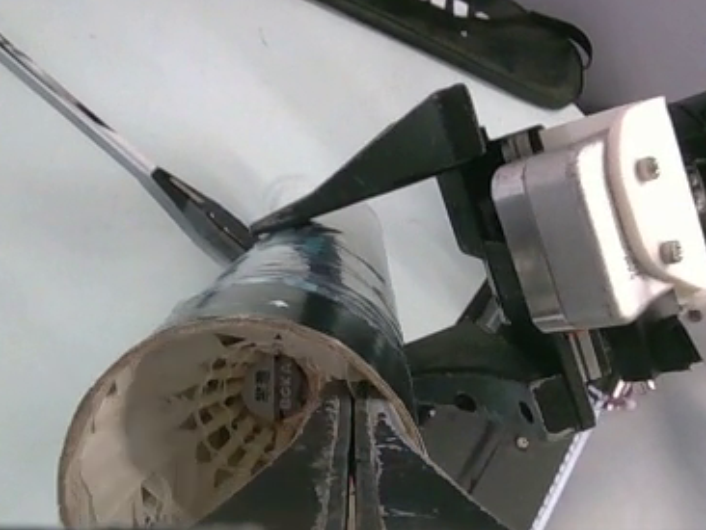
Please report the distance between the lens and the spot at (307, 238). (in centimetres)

26.4 centimetres

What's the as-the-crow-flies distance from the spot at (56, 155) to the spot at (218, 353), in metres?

0.380 metres

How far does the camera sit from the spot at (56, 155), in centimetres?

50.2 centimetres

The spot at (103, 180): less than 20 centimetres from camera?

no

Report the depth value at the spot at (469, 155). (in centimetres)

22.1 centimetres

